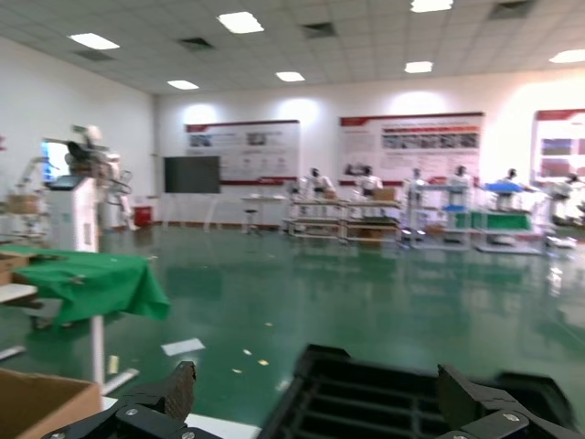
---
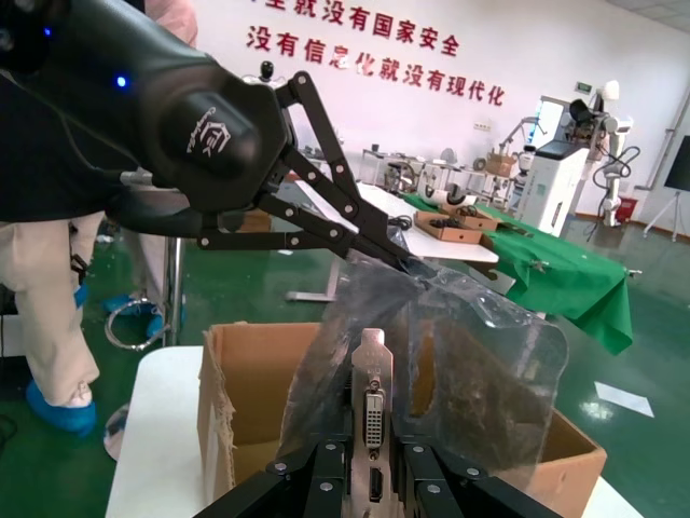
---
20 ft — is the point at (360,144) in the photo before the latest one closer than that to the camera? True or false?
false
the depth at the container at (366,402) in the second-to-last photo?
about 1.6 ft
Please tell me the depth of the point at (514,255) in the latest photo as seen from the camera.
about 5.3 ft
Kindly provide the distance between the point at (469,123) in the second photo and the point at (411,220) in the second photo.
about 19.7 ft
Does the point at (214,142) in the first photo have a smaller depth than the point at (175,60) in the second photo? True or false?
false
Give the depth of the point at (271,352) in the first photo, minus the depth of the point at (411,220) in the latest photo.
2.4 ft
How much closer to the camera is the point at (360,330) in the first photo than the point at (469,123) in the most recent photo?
13.4 ft
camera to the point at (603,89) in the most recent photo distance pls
about 9.5 ft
